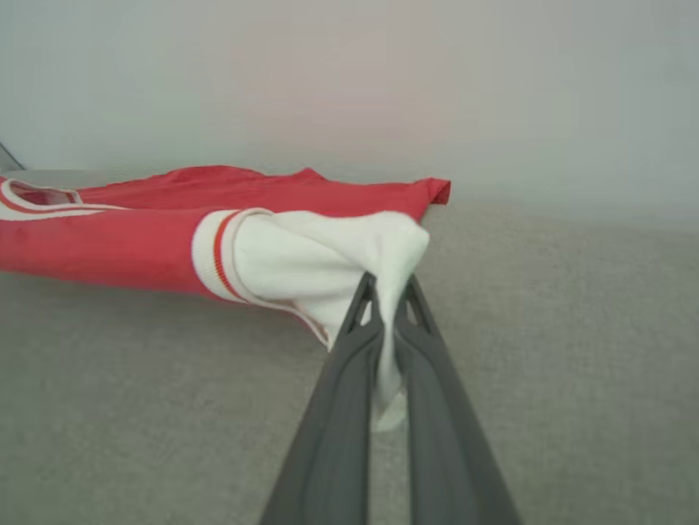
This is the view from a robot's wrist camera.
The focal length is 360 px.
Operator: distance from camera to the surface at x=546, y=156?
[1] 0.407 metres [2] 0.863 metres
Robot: [1]
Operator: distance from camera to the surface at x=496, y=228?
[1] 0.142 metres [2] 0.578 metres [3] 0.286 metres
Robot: [3]
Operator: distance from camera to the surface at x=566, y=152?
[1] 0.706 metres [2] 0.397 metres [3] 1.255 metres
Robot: [2]
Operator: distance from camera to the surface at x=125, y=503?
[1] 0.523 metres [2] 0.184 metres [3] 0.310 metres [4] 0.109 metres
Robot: [2]
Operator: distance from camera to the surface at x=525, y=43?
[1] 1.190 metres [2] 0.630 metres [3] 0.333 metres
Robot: [3]
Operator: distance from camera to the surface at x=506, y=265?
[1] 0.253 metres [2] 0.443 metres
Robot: [1]
